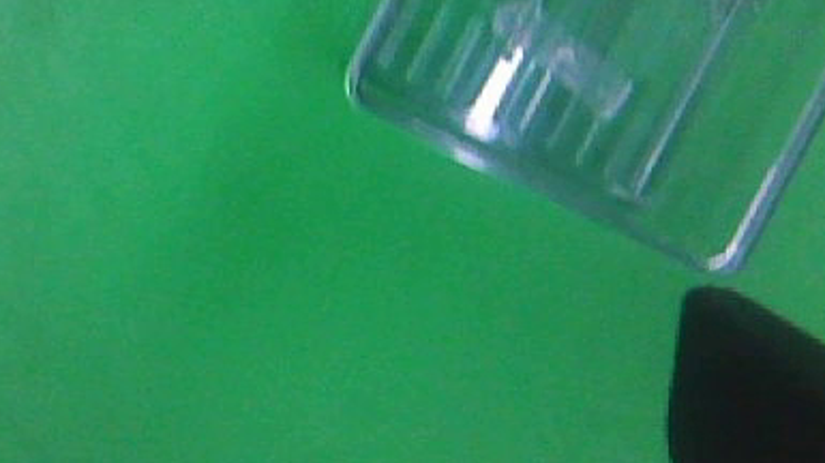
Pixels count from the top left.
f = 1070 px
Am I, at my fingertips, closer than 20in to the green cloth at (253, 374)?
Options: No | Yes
Yes
